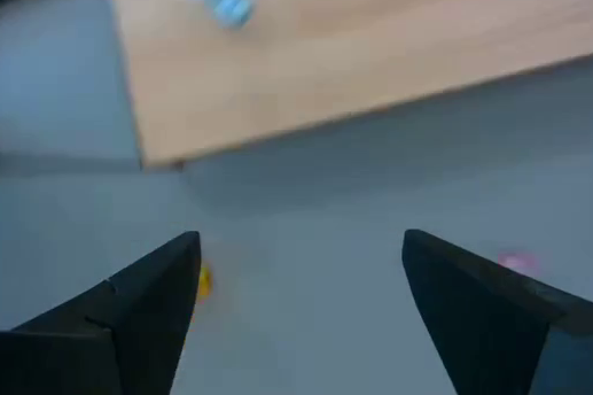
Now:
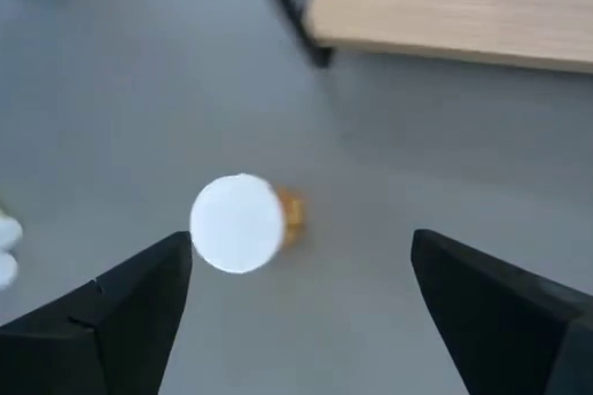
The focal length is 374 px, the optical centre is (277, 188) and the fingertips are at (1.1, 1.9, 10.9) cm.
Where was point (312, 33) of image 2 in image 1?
[147, 160]
